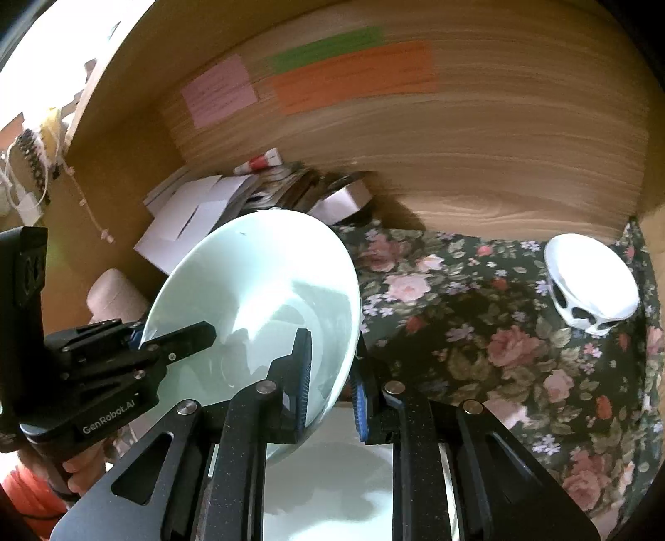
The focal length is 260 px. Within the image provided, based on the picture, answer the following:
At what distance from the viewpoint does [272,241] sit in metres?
0.15

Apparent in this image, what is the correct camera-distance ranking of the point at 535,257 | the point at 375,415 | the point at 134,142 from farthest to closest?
the point at 134,142 → the point at 535,257 → the point at 375,415

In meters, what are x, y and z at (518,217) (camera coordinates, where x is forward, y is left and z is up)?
(0.271, -0.262, 0.080)

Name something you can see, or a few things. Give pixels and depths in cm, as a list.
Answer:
- floral cloth [478, 333]: 22.3 cm
- white plate [333, 491]: 15.6 cm

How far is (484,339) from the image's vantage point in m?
0.22

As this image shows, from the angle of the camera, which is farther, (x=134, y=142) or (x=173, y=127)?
(x=173, y=127)

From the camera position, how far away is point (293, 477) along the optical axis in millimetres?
171

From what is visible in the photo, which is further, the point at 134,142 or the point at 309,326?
the point at 134,142

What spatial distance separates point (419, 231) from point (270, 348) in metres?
0.25

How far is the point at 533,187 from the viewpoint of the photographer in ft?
0.76

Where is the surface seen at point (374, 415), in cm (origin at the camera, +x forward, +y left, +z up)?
(7.1, -1.5, -4.3)

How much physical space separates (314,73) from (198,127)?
0.24 meters

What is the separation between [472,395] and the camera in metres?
0.18

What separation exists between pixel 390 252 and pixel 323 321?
205 mm

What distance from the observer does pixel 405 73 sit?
0.680ft

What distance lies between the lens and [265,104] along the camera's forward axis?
29.5 centimetres

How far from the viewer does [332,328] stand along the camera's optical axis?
0.13 meters

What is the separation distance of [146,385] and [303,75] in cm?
34.4
